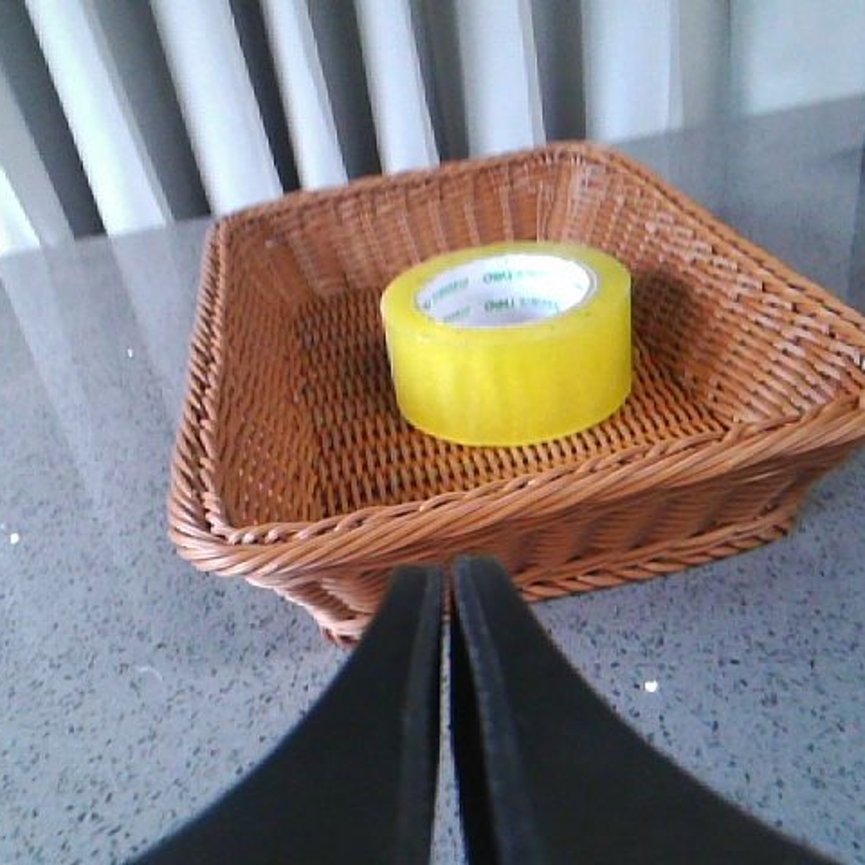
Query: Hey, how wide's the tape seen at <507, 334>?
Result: That'd be about 102 mm.
